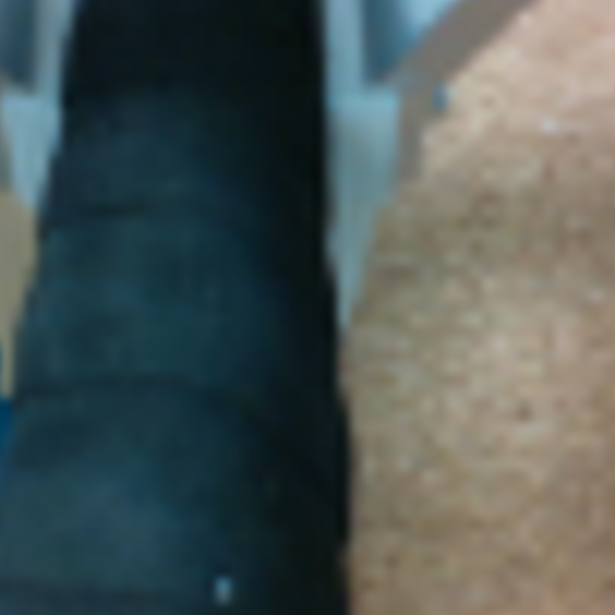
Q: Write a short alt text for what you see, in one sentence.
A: A blurry close view of a long, dark object beside a speckled tan surface.
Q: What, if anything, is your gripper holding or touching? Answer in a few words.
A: Can't tell; no gripper clearly visible
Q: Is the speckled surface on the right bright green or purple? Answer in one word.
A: Tan
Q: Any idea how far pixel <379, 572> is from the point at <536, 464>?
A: Estimated: 38 mm.
